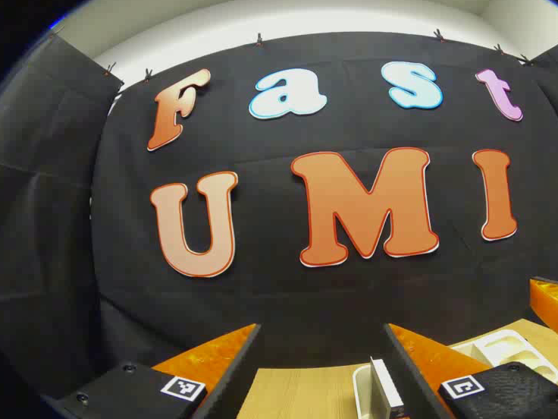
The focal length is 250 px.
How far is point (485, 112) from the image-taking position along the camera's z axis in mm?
521

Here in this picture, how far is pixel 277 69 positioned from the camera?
27.44 inches

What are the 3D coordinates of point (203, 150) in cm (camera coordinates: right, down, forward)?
(-23.4, -20.3, 69.8)

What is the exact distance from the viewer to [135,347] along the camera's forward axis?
679 mm

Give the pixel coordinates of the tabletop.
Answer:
[304,416]

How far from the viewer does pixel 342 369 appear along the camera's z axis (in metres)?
0.56

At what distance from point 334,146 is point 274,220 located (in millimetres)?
274

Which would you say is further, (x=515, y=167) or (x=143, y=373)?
(x=515, y=167)

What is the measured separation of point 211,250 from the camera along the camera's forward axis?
0.66 m

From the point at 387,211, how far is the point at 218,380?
58.2 centimetres

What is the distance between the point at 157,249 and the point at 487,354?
2.984 feet

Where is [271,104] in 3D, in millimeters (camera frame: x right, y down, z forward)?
(-33, -363, 678)

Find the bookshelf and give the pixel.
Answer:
(365,416)

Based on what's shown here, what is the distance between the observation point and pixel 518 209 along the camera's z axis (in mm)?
476

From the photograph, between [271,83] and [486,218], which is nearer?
[486,218]

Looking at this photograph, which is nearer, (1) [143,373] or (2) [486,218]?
(1) [143,373]

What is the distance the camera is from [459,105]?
54.3 centimetres

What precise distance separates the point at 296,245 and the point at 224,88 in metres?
0.62

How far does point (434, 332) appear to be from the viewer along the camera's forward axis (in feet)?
1.66
